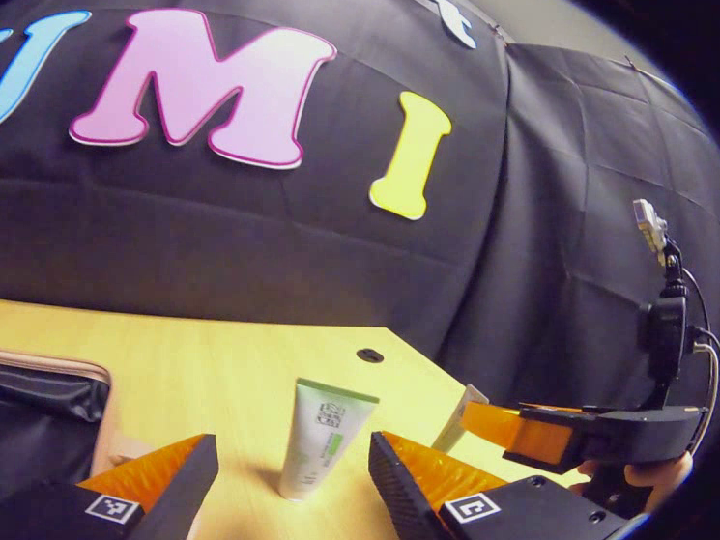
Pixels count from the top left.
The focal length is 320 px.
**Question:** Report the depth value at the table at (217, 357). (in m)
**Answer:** 0.391 meters.

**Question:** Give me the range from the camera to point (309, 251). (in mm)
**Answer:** 525 millimeters.

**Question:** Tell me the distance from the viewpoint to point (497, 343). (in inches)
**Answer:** 28.3 inches.

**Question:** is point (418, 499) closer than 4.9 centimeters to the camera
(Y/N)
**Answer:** N.

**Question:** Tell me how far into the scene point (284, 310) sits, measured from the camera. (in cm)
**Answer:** 54.9 centimeters.

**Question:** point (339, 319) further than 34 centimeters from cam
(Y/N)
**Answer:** Y.

